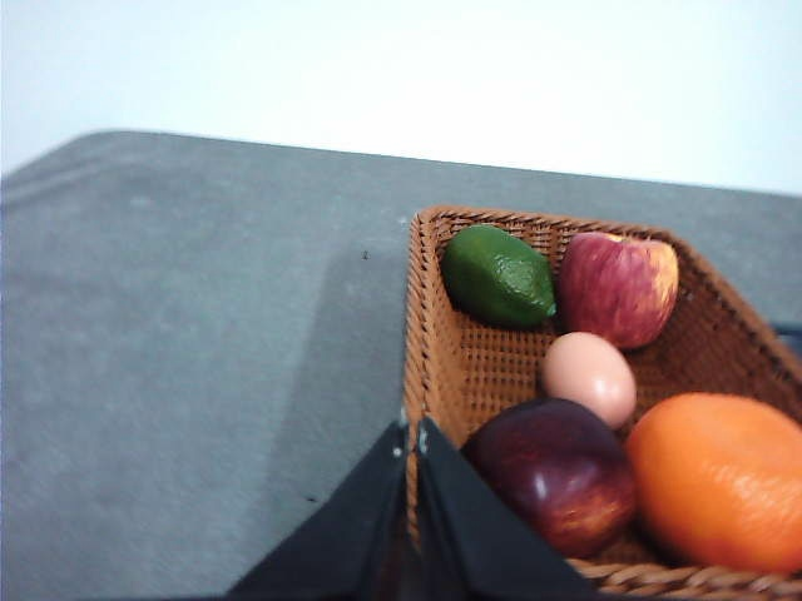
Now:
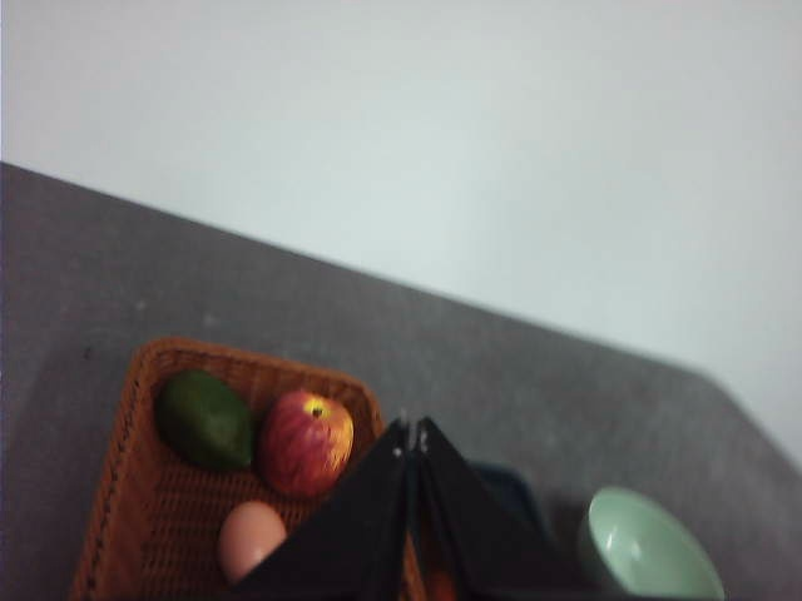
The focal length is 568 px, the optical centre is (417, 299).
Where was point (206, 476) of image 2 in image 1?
[507, 336]
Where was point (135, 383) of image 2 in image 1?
[419, 236]
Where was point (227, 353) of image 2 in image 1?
[501, 214]
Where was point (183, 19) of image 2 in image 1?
out of view
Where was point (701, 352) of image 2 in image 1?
out of view
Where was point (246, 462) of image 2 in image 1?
[550, 310]
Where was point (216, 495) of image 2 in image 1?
[523, 352]
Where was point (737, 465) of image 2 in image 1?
out of view
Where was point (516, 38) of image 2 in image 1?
out of view
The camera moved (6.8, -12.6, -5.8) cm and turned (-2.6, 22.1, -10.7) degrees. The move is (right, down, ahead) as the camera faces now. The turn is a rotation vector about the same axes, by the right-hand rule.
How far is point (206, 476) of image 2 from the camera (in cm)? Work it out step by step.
Same point in image 1: (507, 336)
Lens distortion: small
With the camera's turn undone = (507, 336) rotated by (2.6, -22.1, 10.7) degrees = (280, 306)
Shift in y = 306 - 476 = -170 px
Pixels from centre = 306 - 299 = 7 px
Depth = (focal length × move down - pixels from centre × move ahead) / shift = (568 × (-12.6) - 7 × (-5.8)) / (-170) = (-7156.8 - (-40.6)) / (-170) = -7116.2 / (-170) = 41.9 cm
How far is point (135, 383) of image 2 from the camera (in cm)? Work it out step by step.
Same point in image 1: (419, 236)
Lens distortion: small
With the camera's turn undone = (419, 236) rotated by (2.6, -22.1, 10.7) degrees = (205, 184)
Shift in y = 184 - 383 = -199 px
Pixels from centre = 184 - 299 = -115 px
Depth = (focal length × move down - pixels from centre × move ahead) / shift = (568 × (-12.6) - (-115) × (-5.8)) / (-199) = (-7156.8 - 667) / (-199) = -7823.8 / (-199) = 39.3 cm
